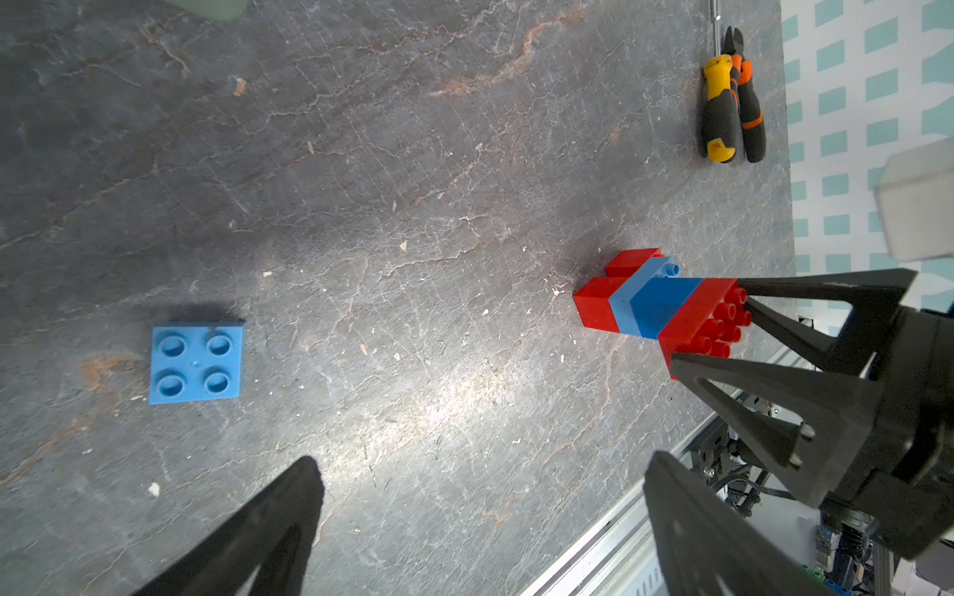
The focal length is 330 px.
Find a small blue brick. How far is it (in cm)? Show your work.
Position in the image: (197, 350)
Edge pixels: (195, 323), (195, 400)
Apparent size = 400 - 323 = 77 px
Physical size ~ 3.3 cm
Distance from the camera = focal length * physical size / apparent size = 330 * 3.3 / 77 = 14.1 cm
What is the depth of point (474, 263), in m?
0.245
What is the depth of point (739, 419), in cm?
17.7
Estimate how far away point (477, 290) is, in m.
0.247
